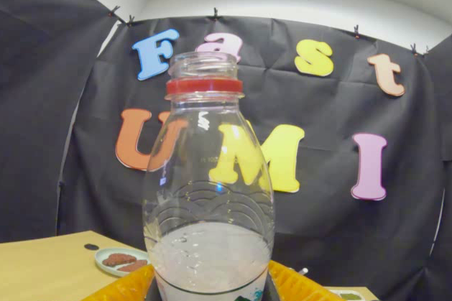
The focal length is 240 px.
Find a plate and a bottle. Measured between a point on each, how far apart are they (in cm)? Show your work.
Plate: at (103, 253), depth: about 62.1 cm
Bottle: at (208, 197), depth: about 8.9 cm
Gap across the image: about 42.4 cm
Depth gap = 62.1 - 8.9 = 53.2 cm
Total distance = sqrt(gap across the image^2 + depth gap^2) = sqrt(42.4^2 + 53.2^2) = 68.0 cm
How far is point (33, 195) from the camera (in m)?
0.932
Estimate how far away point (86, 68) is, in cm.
114.5
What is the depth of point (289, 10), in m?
1.177
